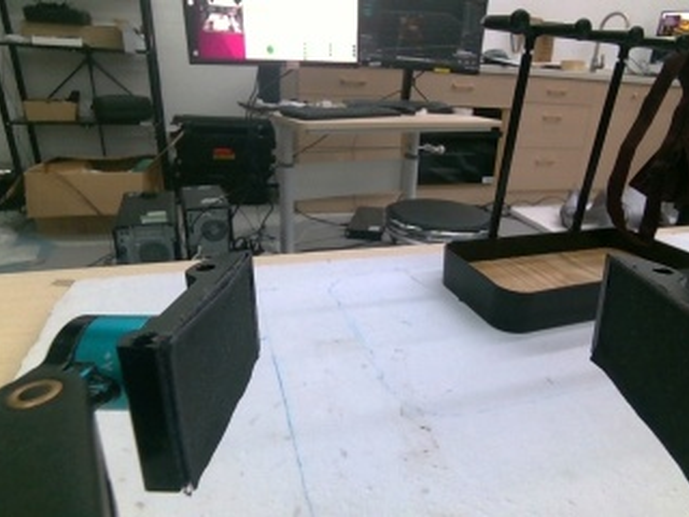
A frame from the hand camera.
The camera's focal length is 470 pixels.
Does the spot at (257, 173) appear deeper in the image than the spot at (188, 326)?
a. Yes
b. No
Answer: a
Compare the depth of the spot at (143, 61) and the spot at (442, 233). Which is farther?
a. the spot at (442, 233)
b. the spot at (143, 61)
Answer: b
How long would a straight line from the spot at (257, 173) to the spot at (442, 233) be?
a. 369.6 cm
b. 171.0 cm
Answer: b
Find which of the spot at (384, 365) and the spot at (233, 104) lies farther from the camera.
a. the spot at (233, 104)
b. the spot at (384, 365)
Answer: a
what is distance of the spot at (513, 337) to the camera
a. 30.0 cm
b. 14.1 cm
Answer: a
